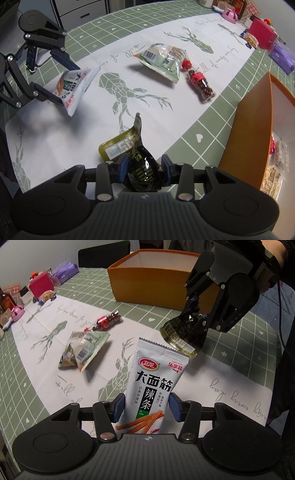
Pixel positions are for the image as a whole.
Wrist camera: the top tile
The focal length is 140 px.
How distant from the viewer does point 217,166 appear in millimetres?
209

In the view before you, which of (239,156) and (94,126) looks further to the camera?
(94,126)

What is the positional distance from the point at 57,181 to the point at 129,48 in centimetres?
33.6

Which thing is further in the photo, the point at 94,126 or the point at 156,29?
the point at 156,29

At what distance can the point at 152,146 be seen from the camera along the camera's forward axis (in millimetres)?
219

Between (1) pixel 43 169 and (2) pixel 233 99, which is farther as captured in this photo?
(2) pixel 233 99

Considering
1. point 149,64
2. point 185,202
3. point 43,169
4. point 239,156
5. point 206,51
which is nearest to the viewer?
point 185,202

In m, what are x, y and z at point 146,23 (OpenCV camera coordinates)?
(0.004, -0.342, 0.377)

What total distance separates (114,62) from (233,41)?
17.71 inches

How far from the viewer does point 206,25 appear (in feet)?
1.34

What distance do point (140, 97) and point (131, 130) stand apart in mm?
103

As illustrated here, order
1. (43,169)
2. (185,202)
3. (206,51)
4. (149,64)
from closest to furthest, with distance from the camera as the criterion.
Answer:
(185,202)
(43,169)
(149,64)
(206,51)

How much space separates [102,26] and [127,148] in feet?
1.42

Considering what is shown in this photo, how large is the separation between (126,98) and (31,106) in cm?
23.3

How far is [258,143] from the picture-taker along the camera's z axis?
12.7 cm

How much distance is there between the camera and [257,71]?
0.32m

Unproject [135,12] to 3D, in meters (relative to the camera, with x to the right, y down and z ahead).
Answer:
(-0.039, -0.452, 0.422)

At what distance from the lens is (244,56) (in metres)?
0.35

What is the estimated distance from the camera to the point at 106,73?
0.906 feet

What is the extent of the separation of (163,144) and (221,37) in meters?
0.46

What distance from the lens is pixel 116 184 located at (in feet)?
0.61

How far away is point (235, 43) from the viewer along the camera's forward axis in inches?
14.77

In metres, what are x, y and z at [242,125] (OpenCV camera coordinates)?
(0.168, 0.002, 0.196)
